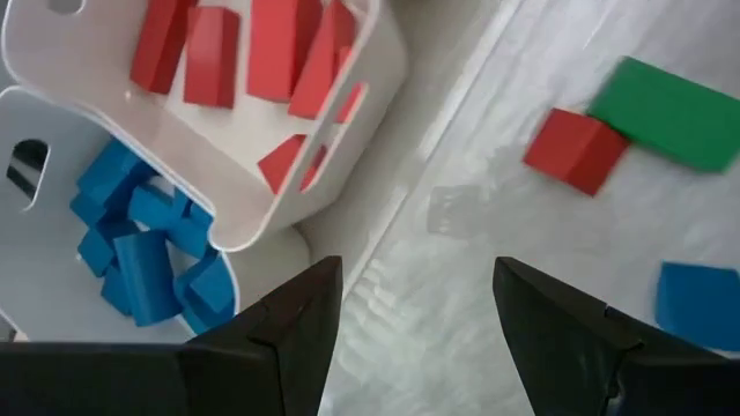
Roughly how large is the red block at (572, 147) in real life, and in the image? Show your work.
Actual span: about 3.8 cm
Edge pixels: (540, 131), (612, 167)
Span in pixels = sqrt((612 - 540)^2 + (167 - 131)^2) = 80 px
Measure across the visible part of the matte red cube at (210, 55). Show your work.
Actual span: about 3.1 cm
Edge pixels: (187, 54), (235, 58)
Span in pixels = sqrt((235 - 187)^2 + (58 - 54)^2) = 48 px
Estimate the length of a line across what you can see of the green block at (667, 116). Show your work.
Actual span: about 3.1 cm
Edge pixels: (655, 149), (683, 78)
Span in pixels = sqrt((683 - 655)^2 + (149 - 78)^2) = 76 px
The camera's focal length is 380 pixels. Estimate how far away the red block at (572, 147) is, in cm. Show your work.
Depth = focal length * actual span / span in pixels = 380 * 3.8 / 80 = 18.1 cm
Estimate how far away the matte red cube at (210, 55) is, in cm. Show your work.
Depth = focal length * actual span / span in pixels = 380 * 3.1 / 48 = 24.5 cm
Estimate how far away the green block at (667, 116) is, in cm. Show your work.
Depth = focal length * actual span / span in pixels = 380 * 3.1 / 76 = 15.5 cm
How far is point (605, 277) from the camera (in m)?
0.190
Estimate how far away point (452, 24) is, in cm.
20.2
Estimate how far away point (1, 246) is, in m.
0.256
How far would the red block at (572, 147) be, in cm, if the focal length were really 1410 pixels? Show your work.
Depth = focal length * actual span / span in pixels = 1410 * 3.8 / 80 = 67.0 cm
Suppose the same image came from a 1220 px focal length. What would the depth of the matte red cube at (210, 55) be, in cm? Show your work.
Depth = focal length * actual span / span in pixels = 1220 * 3.1 / 48 = 78.8 cm
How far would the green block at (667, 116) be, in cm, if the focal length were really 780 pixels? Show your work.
Depth = focal length * actual span / span in pixels = 780 * 3.1 / 76 = 31.8 cm
